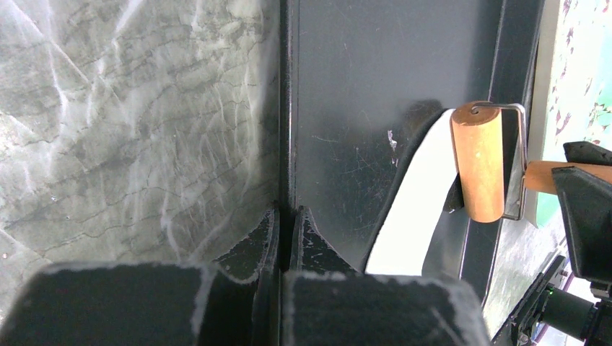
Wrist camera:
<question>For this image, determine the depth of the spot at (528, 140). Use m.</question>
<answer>0.344</answer>
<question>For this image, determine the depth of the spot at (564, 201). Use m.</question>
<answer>0.202</answer>
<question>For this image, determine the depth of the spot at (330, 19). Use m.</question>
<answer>0.150</answer>
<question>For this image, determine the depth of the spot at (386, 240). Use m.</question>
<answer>0.217</answer>
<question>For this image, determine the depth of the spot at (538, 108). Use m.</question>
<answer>0.327</answer>
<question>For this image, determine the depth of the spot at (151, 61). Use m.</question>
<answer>0.110</answer>
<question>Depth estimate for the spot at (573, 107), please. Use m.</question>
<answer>0.411</answer>
